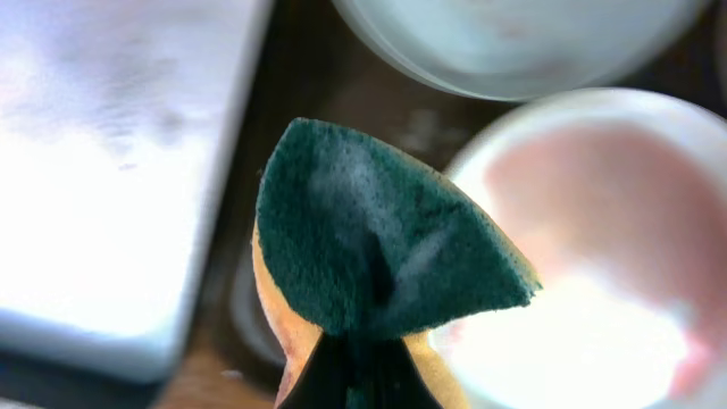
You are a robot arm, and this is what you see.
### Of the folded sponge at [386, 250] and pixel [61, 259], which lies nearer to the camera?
the folded sponge at [386, 250]

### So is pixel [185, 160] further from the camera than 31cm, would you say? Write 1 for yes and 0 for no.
0

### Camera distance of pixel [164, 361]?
17.9cm

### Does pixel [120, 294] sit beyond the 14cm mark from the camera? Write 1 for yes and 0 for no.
1

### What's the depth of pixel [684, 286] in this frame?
19.9cm

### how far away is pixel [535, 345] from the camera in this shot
19.5cm

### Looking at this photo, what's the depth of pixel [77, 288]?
18.0cm

